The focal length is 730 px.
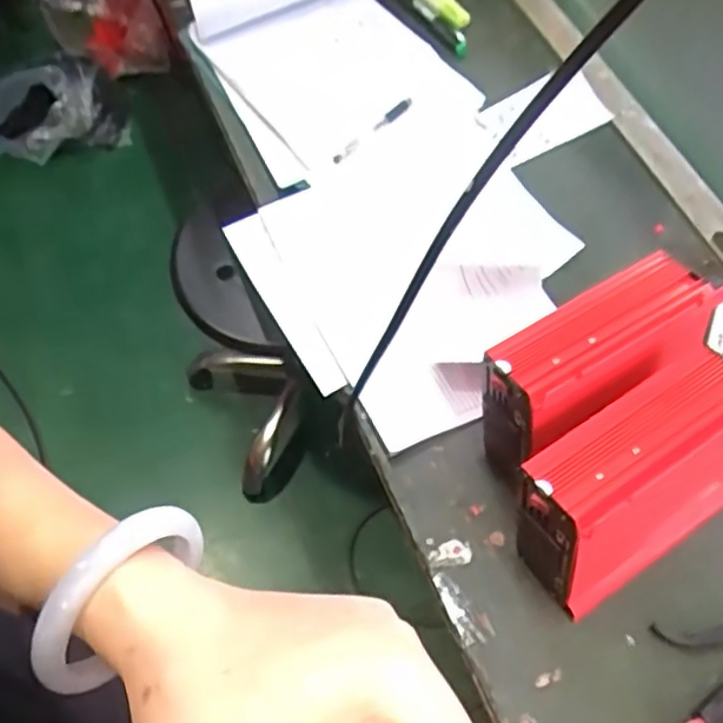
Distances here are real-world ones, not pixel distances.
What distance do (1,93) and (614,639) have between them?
144.8 centimetres

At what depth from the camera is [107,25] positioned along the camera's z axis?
154.9cm

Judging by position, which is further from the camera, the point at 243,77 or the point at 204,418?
the point at 204,418

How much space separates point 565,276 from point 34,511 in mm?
557

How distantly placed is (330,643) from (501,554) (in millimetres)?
396

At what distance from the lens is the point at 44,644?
0.845ft

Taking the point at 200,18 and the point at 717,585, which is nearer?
the point at 717,585

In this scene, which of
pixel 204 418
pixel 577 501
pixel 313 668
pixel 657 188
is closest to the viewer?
pixel 313 668

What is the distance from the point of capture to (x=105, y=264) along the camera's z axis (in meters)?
1.50

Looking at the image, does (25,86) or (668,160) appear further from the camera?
(25,86)

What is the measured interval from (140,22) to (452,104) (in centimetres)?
107.1

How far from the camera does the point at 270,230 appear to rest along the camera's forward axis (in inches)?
29.41

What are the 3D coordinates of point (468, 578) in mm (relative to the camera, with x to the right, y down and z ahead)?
(86, 176, 595)

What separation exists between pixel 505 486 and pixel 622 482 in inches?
5.89

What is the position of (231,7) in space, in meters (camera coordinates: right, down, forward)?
(-0.148, -0.403, 0.837)

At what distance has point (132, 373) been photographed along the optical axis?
4.715 ft

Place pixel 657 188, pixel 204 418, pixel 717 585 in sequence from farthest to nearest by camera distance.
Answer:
pixel 204 418
pixel 657 188
pixel 717 585

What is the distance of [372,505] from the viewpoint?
1.33 metres

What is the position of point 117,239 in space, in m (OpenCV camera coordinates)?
(-0.500, -0.249, 1.503)

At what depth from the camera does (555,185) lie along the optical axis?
29.63 inches

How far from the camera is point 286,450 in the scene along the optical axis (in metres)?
1.36

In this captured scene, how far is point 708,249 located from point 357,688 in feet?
2.08

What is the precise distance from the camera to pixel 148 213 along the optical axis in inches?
59.86
